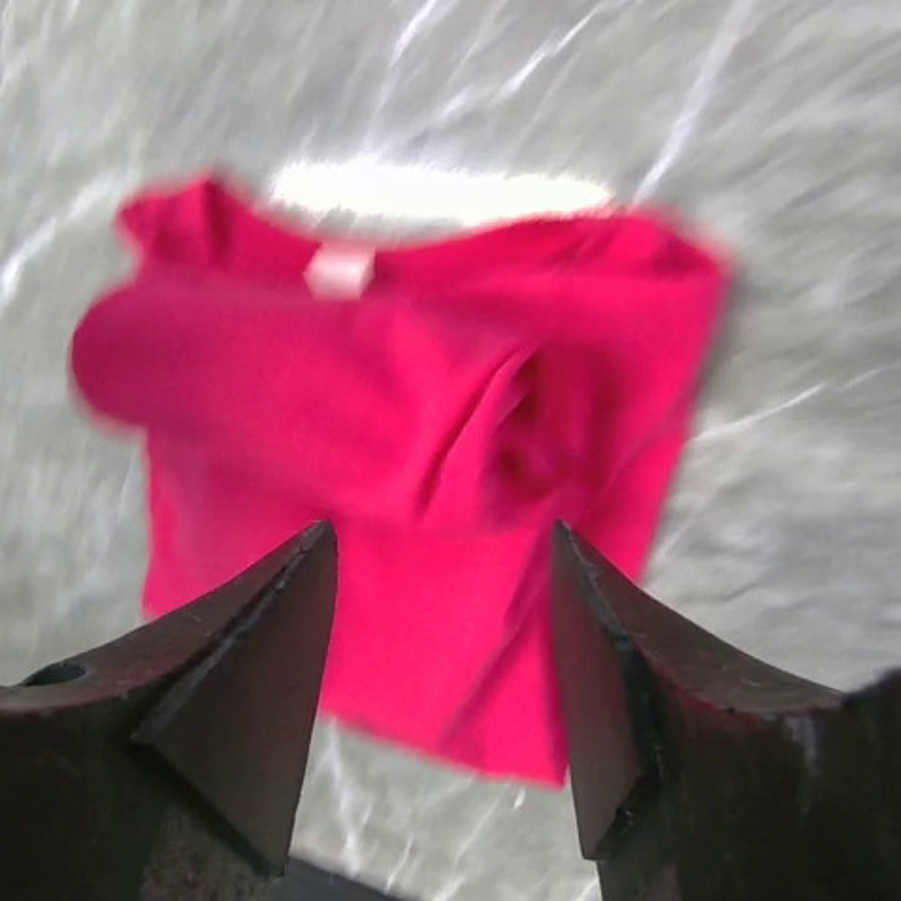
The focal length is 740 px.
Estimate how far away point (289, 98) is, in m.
0.292
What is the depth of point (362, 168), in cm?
28.6
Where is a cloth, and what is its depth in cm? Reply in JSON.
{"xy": [498, 391], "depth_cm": 20.7}
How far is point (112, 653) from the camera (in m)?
0.083
